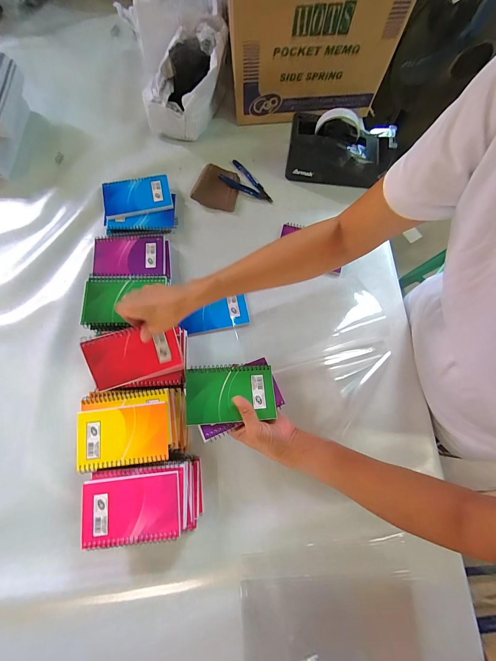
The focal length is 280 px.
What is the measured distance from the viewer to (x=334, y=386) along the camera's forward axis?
51.5 centimetres

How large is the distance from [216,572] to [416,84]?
1497 millimetres

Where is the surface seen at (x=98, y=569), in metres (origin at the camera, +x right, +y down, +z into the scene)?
(-0.220, 0.353, 0.413)

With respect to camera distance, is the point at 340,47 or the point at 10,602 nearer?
the point at 10,602

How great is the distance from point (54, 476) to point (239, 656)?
37.9cm

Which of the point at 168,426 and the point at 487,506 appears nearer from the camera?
the point at 487,506

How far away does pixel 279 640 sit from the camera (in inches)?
15.74

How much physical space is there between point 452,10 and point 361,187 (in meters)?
0.841

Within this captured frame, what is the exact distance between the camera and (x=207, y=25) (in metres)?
0.604

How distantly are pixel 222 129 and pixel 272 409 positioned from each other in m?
0.634

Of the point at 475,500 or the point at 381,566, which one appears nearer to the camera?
the point at 475,500

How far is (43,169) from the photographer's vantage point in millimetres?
636

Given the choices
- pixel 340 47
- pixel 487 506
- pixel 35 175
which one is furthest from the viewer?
pixel 35 175

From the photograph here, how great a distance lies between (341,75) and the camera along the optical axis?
58.3 cm

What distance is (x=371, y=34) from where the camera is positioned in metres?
0.522

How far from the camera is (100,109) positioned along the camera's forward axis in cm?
66.3

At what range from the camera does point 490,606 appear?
48.9 cm

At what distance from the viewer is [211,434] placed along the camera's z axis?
15.71 inches

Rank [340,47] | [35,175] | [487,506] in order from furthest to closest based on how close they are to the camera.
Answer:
1. [35,175]
2. [340,47]
3. [487,506]

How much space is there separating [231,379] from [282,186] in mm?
437

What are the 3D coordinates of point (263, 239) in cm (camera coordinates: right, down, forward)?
(3.1, -18.2, 57.6)

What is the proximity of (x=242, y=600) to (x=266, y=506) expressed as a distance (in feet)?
0.419

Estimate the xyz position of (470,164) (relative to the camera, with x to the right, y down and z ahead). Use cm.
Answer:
(18.1, -13.5, 23.5)
